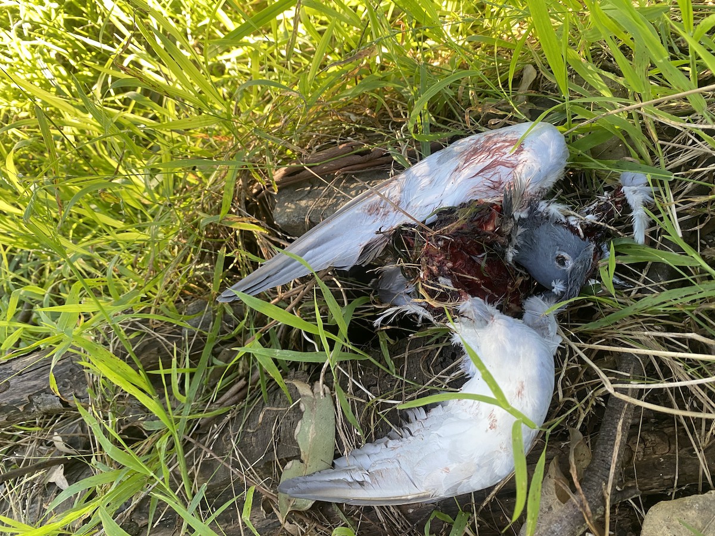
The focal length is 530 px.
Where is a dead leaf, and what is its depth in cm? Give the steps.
Pixel: (310, 442)
Endpoints: (283, 519), (324, 386)
Size in pixels = √((324 - 283)² + (519 - 386)²) = 139 px
Physical size ≈ 8.6 cm
Depth = focal length × physical size / size in pixels = 530 × 8.6 / 139 = 32.8 cm
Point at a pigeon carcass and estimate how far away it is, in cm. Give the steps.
Pixel: (476, 324)
Endpoints: (388, 504), (525, 124)
Size in pixels = √((525 - 388)² + (504 - 124)²) = 404 px
Physical size ≈ 22.5 cm
Depth = focal length × physical size / size in pixels = 530 × 22.5 / 404 = 29.5 cm
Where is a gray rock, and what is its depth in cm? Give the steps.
Pixel: (320, 199)
Endpoints: (273, 217), (389, 171)
Size in pixels = √((389 - 273)² + (217 - 171)²) = 125 px
Physical size ≈ 8.6 cm
Depth = focal length × physical size / size in pixels = 530 × 8.6 / 125 = 36.5 cm
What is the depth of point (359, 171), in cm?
36.6
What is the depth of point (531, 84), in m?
0.352
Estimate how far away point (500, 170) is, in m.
0.288
